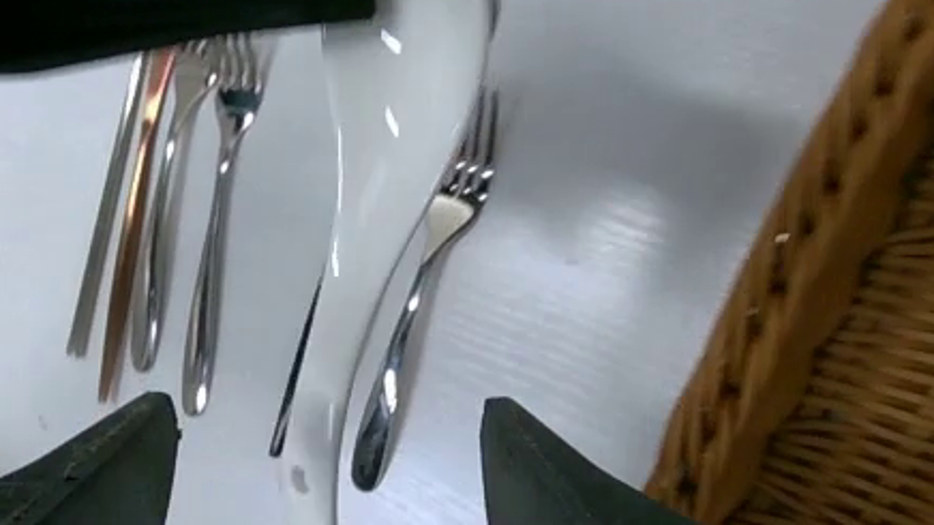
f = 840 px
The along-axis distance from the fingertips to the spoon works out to 0.05 m.
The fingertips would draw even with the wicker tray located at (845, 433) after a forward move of 0.05 m.
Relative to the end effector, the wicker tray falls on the right.
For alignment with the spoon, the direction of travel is right.
